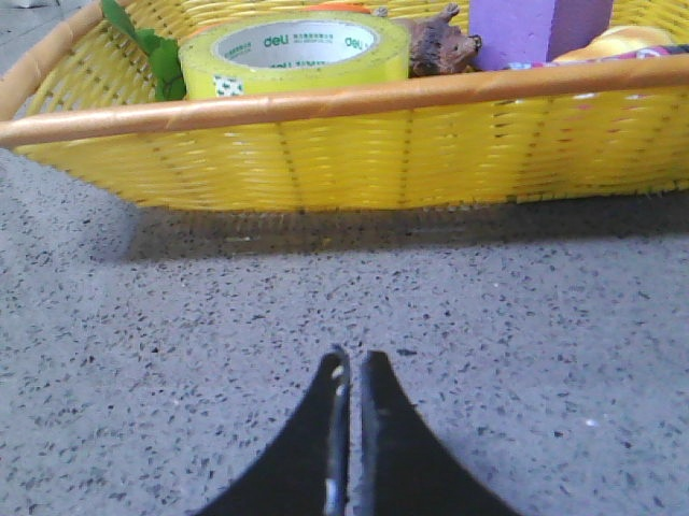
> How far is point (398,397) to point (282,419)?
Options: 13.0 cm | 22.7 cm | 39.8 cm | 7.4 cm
7.4 cm
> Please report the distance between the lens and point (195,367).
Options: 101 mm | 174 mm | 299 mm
174 mm
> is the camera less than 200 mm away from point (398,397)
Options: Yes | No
Yes
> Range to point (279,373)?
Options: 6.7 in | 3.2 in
6.7 in
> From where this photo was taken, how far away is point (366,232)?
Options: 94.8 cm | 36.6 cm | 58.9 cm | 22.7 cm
22.7 cm
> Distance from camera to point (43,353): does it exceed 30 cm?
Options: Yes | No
No
